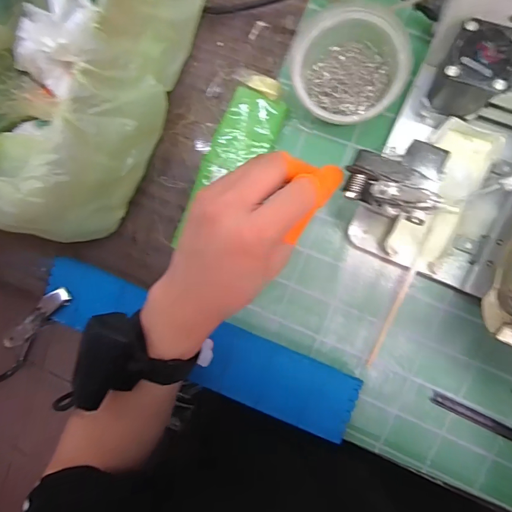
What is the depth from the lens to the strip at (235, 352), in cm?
38.9
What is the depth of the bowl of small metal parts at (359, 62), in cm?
33.8
